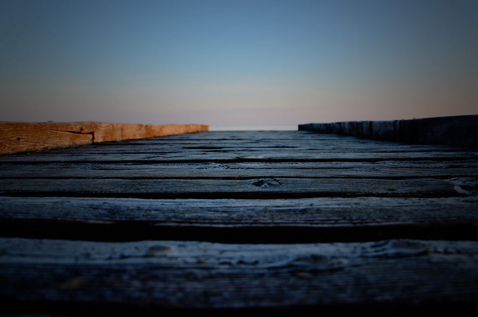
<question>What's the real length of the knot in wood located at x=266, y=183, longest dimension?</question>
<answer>Roughly 2.4 in.</answer>
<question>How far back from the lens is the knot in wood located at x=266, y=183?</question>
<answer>23.4 in, roughly.</answer>
